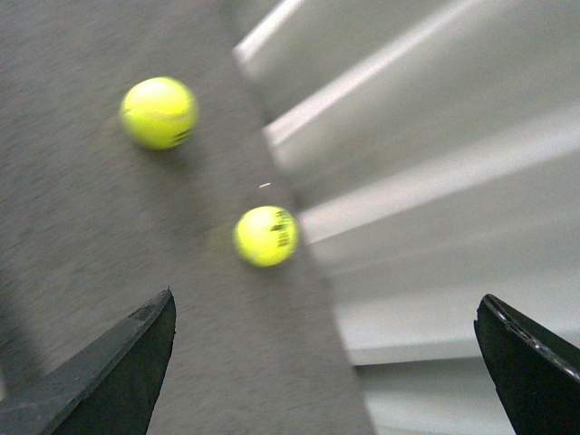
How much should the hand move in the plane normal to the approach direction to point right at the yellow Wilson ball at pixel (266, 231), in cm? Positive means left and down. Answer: [3.6, 14.6]
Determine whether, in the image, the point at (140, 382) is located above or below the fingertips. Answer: below
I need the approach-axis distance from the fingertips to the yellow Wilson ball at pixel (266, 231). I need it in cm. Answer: 27.6
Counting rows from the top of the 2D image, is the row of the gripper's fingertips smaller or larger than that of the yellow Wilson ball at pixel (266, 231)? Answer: larger
